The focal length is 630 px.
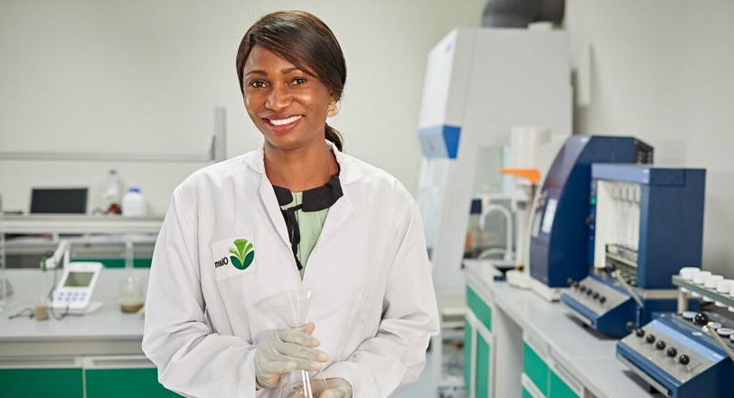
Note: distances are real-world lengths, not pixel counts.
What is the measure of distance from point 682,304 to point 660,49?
56.3 inches

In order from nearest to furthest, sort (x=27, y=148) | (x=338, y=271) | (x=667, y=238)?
(x=338, y=271) → (x=667, y=238) → (x=27, y=148)

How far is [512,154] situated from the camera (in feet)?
9.41

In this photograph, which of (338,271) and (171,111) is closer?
(338,271)

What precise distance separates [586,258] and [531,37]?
1502 mm

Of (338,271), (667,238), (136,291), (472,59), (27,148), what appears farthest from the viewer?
(27,148)

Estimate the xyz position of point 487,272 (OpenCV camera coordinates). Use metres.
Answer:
(0.60, 0.36, 3.10)

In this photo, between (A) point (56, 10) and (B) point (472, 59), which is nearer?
(B) point (472, 59)

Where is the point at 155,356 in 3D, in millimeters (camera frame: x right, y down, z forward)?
(-421, 315, 1249)

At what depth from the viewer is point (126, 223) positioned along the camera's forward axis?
2619mm

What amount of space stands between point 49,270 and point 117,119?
2.40m

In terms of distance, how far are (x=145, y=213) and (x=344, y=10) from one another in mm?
2139

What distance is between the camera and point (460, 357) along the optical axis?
3969 mm

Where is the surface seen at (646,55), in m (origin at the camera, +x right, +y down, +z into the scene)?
(1.28, -0.65, 2.85)

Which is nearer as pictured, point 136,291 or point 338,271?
point 338,271

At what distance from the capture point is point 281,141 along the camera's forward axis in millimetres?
1210

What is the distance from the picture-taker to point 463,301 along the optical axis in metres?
3.71

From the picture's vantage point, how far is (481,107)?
346cm

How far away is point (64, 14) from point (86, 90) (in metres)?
0.59

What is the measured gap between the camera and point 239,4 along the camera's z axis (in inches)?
117

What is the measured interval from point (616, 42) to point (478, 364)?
70.0 inches

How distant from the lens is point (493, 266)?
121 inches

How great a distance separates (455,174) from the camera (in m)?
3.49
